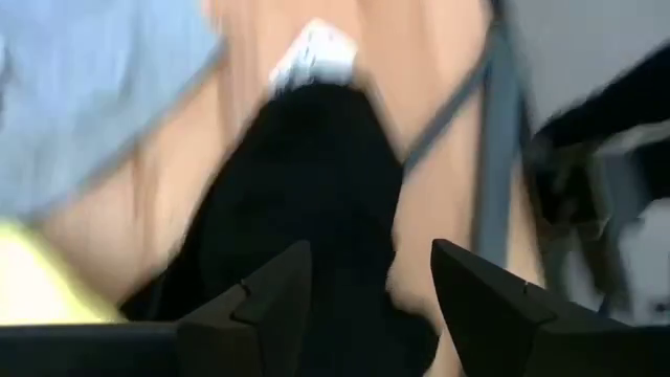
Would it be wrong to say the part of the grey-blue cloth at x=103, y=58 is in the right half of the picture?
Yes
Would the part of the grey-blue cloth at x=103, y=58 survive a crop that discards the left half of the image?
No
